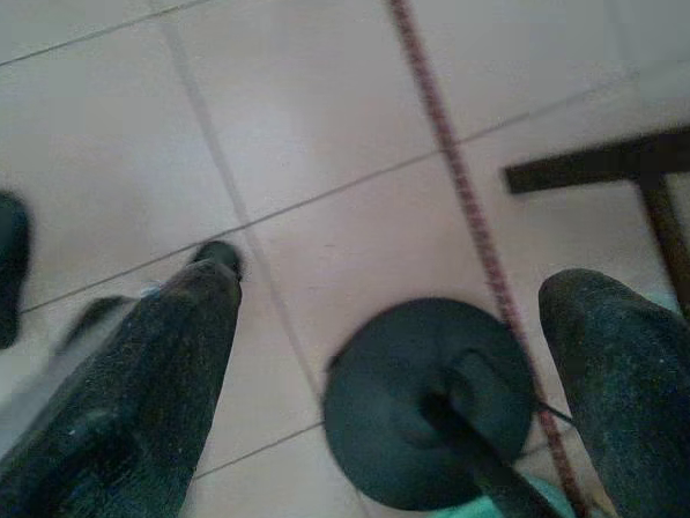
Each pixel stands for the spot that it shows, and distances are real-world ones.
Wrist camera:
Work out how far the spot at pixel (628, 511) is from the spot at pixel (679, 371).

About 1.0 inches

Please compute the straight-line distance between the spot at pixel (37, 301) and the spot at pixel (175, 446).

About 26.2 inches

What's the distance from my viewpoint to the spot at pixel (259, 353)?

About 25.7 inches

